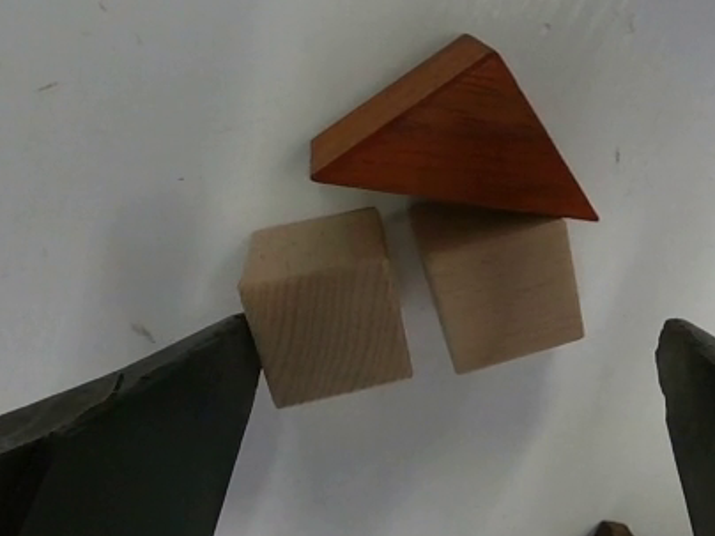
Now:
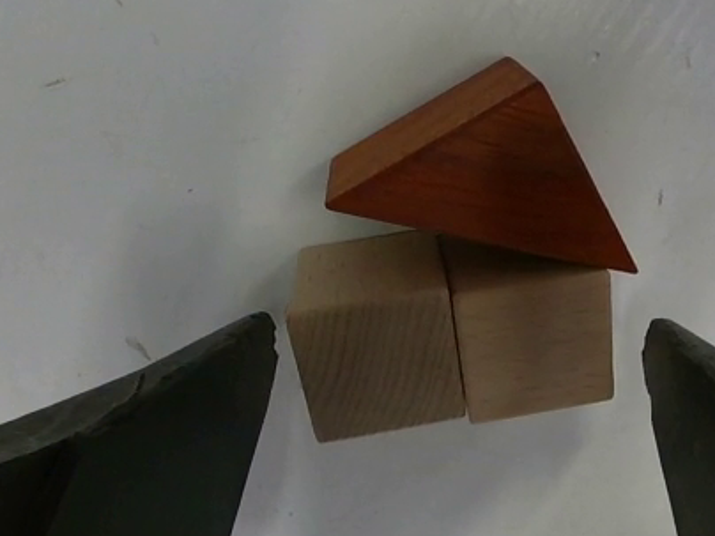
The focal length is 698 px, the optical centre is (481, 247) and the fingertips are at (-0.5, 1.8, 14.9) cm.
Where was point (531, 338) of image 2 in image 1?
[502, 289]
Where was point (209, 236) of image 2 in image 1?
[203, 219]
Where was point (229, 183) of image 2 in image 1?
[217, 167]
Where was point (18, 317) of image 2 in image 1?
[25, 311]
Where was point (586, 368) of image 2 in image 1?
[557, 312]
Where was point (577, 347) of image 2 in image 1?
[546, 293]
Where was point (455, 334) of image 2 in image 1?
[431, 292]
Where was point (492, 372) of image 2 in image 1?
[469, 324]
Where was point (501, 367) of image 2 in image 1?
[477, 318]
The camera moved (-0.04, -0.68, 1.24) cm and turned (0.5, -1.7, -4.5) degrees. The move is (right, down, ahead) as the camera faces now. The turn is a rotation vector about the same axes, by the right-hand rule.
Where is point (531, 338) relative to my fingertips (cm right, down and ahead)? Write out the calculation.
Match in image 1: (502, 289)
Lens distortion: small
With the camera's turn undone = (502, 289) rotated by (-0.5, 1.7, 4.5) degrees = (519, 298)
Parallax in y = 298 − 338 = -40 px
Pixels from centre = 298 − 247 = 51 px
Depth = (focal length × move down − pixels from centre × move ahead) / parallax = (698 × (-0.68) − 51 × 1.24) / (-40) = (-474.64 − 63.24) / (-40) = -537.88 / (-40) = 13.4 cm
Right of the camera = (x − centre x) × depth / focal length = (531 − 481) × 13.4 / 698 = 1.0 cm
Down from the camera = (y − centre y) × depth / focal length = (338 − 247) × 13.4 / 698 = 1.7 cm
Offset = (right, down, depth) − fingertips = (1.0, 1.7, 13.4) − (-0.5, 1.8, 14.9) = (1.5, -0.1, -1.5) cm
Would the fingertips close on that exact spot? maybe
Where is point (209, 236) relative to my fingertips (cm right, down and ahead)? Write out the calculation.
Match in image 1: (203, 219)
Lens distortion: small
With the camera's turn undone = (203, 219) rotated by (-0.5, 1.7, 4.5) degrees = (230, 205)
Parallax in y = 205 − 236 = -31 px
Pixels from centre = 205 − 247 = -42 px
Depth = (focal length × move down − pixels from centre × move ahead) / parallax = (698 × (-0.68) − (-42) × 1.24) / (-31) = (-474.64 − (-52.08)) / (-31) = -422.56 / (-31) = 13.6 cm
Right of the camera = (x − centre x) × depth / focal length = (209 − 481) × 13.6 / 698 = -5.3 cm
Down from the camera = (y − centre y) × depth / focal length = (236 − 247) × 13.6 / 698 = -0.2 cm
Offset = (right, down, depth) − fingertips = (-5.3, -0.2, 13.6) − (-0.5, 1.8, 14.9) = (-4.8, -2.0, -1.3) cm
Would the fingertips close on that exact spot? no
